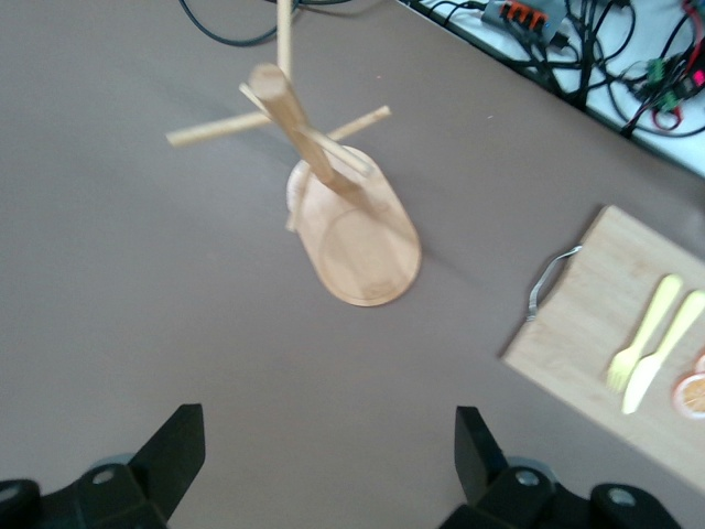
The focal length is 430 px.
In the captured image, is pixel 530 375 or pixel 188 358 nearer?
pixel 530 375

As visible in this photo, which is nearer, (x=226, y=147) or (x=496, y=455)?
(x=496, y=455)

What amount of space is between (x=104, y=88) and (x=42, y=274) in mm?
272

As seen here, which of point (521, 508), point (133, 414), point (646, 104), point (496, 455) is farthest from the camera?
point (133, 414)

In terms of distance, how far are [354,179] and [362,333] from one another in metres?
0.202

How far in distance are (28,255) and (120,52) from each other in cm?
30.9

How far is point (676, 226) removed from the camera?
1.770ft

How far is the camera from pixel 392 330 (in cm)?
56.4

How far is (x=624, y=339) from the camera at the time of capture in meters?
0.531

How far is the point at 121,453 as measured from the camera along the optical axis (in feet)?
1.915

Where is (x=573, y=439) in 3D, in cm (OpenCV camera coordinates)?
(28.3, 22.1, 55.1)

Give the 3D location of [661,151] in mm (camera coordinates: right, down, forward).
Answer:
(397, -153, 550)

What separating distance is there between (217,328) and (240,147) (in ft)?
0.812

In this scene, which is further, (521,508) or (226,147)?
(226,147)

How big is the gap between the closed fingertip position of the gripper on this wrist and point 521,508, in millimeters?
86

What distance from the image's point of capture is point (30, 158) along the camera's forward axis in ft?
1.933

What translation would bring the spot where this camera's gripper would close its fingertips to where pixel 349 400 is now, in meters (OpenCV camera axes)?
(0.002, 0.112, 0.402)

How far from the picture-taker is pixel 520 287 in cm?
55.4

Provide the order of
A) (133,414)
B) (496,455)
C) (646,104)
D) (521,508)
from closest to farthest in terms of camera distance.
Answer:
1. (521,508)
2. (496,455)
3. (646,104)
4. (133,414)

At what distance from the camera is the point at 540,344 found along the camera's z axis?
538 millimetres

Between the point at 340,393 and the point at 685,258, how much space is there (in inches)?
18.43

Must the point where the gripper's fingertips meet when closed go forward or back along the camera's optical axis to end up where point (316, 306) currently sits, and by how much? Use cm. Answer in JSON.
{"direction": "forward", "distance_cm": 40.5}

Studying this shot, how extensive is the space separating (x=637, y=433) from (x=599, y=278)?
0.201 metres

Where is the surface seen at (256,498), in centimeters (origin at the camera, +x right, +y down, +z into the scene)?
(-13.5, 31.0, 57.4)

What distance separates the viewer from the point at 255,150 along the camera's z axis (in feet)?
1.884

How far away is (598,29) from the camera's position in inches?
21.58

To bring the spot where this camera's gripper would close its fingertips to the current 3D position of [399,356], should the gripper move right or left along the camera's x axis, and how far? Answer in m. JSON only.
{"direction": "right", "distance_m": 0.067}
